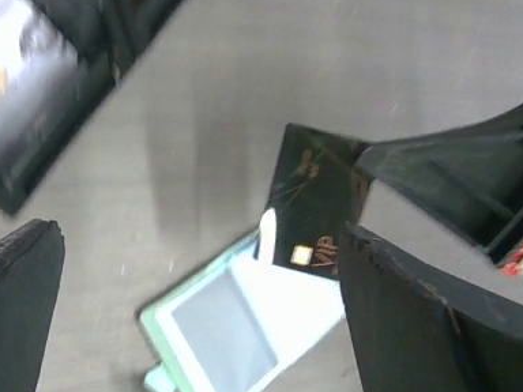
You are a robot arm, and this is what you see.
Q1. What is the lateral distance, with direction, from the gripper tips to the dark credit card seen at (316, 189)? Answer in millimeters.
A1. About 61 millimeters right, I think.

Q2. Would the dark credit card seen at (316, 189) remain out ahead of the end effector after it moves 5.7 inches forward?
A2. No.

